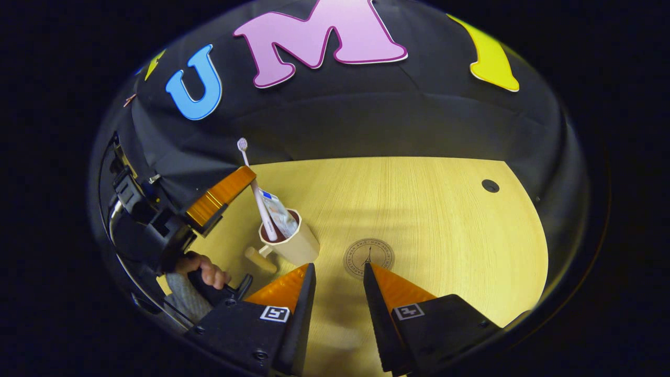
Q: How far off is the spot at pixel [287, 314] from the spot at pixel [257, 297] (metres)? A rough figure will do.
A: 0.03 m
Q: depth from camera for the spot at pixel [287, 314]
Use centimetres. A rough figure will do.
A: 6 cm
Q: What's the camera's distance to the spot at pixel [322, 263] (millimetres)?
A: 275 mm
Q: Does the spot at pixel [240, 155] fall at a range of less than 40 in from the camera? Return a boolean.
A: true
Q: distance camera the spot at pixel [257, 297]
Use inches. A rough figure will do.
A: 3 in
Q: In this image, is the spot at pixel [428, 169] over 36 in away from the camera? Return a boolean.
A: false
